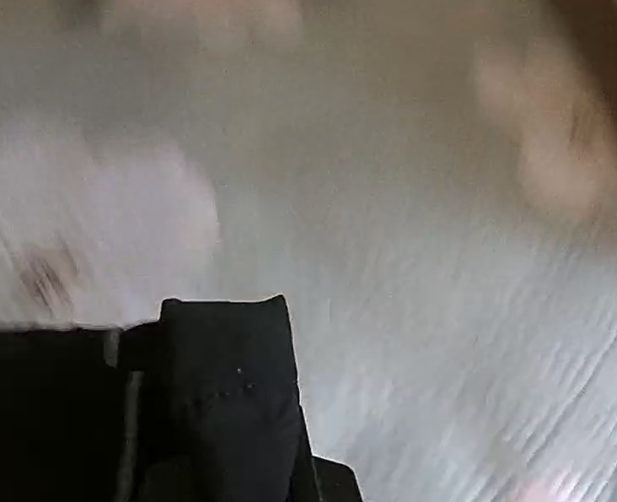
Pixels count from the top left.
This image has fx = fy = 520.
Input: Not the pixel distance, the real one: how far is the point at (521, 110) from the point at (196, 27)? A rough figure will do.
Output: approx. 243 millimeters
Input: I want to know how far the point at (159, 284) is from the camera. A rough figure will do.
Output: approx. 239 millimeters
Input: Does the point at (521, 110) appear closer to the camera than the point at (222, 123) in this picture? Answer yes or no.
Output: no
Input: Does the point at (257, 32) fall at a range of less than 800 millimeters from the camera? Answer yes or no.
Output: yes
